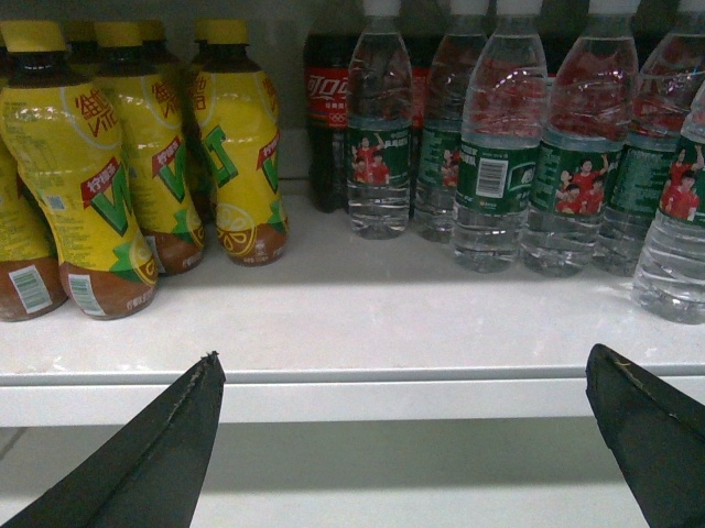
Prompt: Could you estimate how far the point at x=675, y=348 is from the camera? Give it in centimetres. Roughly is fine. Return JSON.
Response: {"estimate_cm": 32}

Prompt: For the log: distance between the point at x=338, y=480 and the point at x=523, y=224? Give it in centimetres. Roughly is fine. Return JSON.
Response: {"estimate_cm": 34}

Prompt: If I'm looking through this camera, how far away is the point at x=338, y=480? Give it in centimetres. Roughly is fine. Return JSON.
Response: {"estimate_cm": 50}

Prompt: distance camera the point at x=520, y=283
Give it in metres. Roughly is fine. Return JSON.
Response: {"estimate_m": 0.40}

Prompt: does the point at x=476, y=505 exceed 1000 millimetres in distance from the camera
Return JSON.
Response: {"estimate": false}

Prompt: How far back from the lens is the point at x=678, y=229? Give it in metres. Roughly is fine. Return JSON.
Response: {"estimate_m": 0.31}

